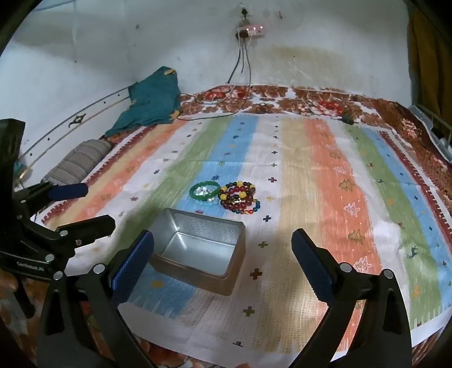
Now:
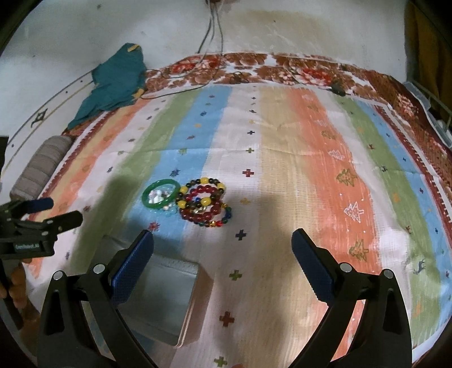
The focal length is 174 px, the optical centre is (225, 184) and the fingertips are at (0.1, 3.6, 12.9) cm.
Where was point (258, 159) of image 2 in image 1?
[279, 171]
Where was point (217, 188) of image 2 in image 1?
[250, 187]
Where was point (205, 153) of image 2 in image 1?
[239, 165]
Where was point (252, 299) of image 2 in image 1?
[275, 260]
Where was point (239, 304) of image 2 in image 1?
[265, 263]
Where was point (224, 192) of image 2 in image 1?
[255, 191]
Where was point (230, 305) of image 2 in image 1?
[258, 264]
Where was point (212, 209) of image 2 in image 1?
[246, 200]
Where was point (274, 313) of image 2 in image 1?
[292, 272]
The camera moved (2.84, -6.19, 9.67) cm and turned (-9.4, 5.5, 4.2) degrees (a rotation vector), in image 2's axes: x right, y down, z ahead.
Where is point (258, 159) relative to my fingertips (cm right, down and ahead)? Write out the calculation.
In image 1: (279, 171)
Lens distortion: small
Corrected for the turn = (279, 171) rotated by (9.4, -5.5, -4.2) degrees = (260, 139)
Parallax in y = 139 - 159 = -20 px
Pixels from centre = 139 - 184 = -45 px
Depth = (focal length × move down - pixels from centre × move ahead) / parallax = (174 × (-6.19) - (-45) × 9.67) / (-20) = (-1077.06 - (-435.15)) / (-20) = -641.91 / (-20) = 32.1 cm
Right of the camera = (x - centre x) × depth / focal length = (258 - 225) × 32.1 / 174 = 6.1 cm
Down from the camera = (y - centre y) × depth / focal length = (159 - 184) × 32.1 / 174 = -4.6 cm
From the fingertips = (right, down, depth) - fingertips = (6.1, -4.6, 32.1) - (0.1, 3.6, 12.9) = (6.0, -8.2, 19.2) cm
Between the fingers? no
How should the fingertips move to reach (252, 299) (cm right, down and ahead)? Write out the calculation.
In image 1: (275, 260)
Lens distortion: too large to triangulate
Estimated depth ≈ 17.0 cm
Right of the camera ≈ 3.1 cm
Down from the camera ≈ 13.3 cm
From the fingertips = (right, down, depth) - fingertips = (3.1, 13.3, 17.0) - (0.1, 3.6, 12.9) = (3.0, 9.7, 4.1) cm
Between the fingers? no
